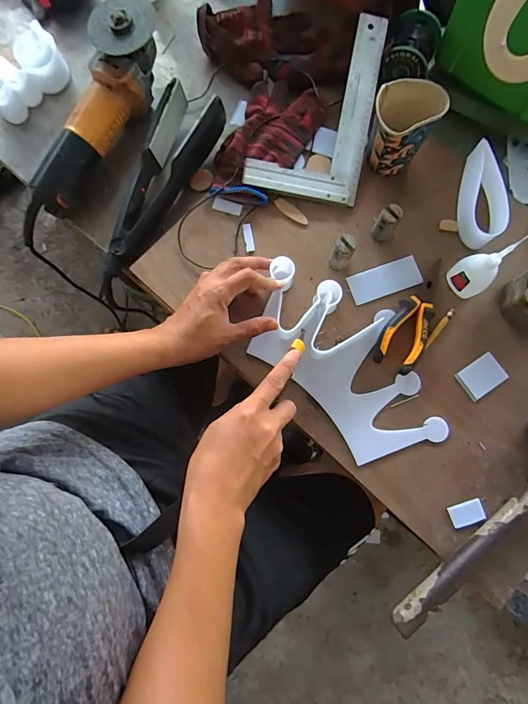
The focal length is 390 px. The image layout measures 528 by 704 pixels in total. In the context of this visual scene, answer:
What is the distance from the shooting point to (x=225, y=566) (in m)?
0.325

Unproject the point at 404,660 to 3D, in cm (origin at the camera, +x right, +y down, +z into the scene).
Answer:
(39.9, 87.4, 109.5)

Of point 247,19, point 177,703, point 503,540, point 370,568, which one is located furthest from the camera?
point 370,568

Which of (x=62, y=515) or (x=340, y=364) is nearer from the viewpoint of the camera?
(x=62, y=515)

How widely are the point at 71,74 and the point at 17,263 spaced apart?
0.905m

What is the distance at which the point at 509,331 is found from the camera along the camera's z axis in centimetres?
48.9

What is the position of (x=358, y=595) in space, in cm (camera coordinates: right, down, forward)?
(27.8, 71.4, 113.2)

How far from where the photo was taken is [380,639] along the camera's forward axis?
43.15 inches

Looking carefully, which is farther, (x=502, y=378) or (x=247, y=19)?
(x=247, y=19)

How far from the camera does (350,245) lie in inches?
18.01

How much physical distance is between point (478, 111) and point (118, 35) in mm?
498

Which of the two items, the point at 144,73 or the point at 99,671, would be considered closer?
the point at 99,671

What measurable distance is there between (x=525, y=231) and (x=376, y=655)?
1.173m

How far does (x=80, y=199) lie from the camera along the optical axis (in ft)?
1.704

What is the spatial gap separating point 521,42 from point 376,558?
3.952 feet

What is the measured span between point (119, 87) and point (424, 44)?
419mm

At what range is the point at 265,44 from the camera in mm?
582

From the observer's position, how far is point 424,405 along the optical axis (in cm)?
47.3

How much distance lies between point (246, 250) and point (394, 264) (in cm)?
19.4

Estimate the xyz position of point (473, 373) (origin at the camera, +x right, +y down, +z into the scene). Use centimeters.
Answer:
(25.9, 2.6, 47.7)

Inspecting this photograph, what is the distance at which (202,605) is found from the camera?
30.2cm

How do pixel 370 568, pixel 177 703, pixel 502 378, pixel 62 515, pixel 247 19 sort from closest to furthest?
pixel 177 703, pixel 62 515, pixel 502 378, pixel 247 19, pixel 370 568

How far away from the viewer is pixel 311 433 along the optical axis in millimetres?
473
